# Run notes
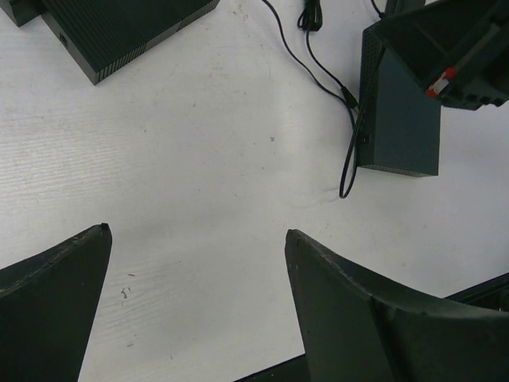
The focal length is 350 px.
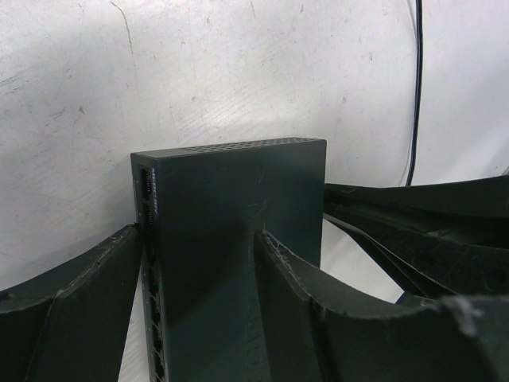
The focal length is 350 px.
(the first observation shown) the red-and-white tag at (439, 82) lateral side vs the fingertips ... right
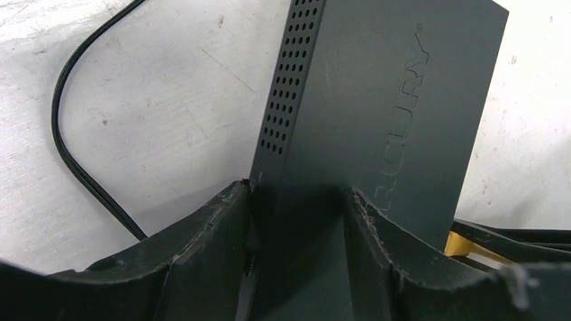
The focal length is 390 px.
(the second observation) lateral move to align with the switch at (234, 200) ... right by 1.6 centimeters
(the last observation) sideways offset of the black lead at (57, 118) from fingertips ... left by 7.3 centimeters
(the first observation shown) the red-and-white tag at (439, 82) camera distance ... 21.8 centimeters
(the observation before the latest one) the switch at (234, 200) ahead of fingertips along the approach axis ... 1.3 centimeters
